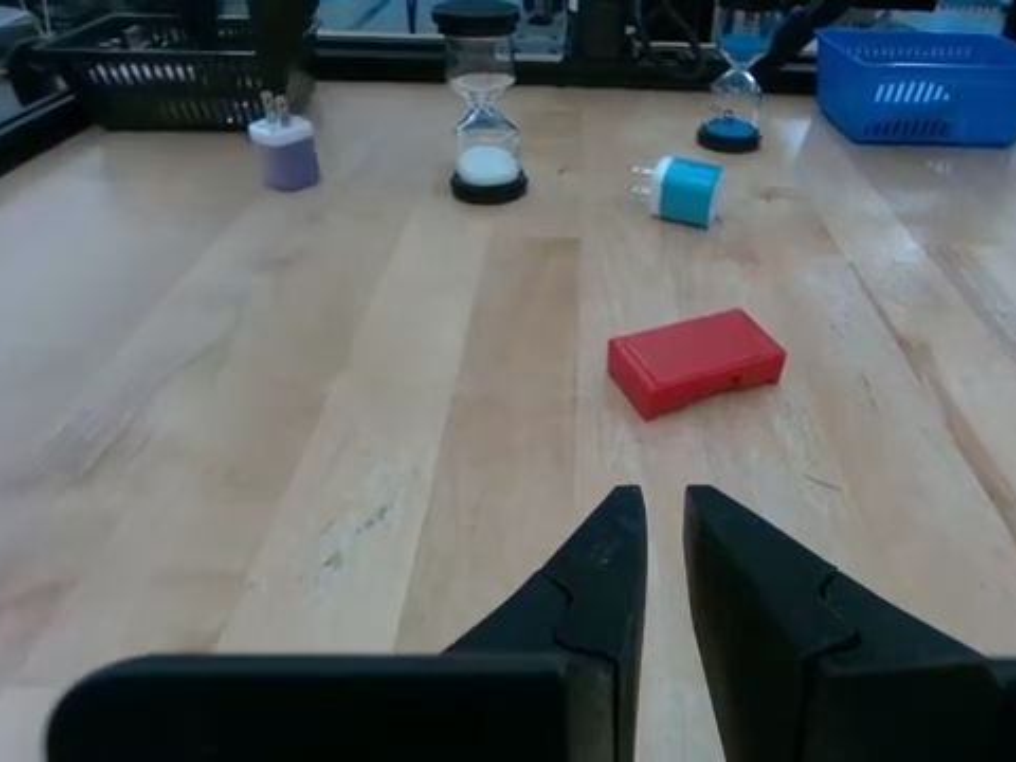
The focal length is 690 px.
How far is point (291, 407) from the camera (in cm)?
25.4
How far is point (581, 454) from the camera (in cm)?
23.9
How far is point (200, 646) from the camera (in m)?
0.18
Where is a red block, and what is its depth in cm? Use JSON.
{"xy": [686, 360], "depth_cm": 25.8}
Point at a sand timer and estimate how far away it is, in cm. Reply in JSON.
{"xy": [475, 53], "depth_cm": 35.2}
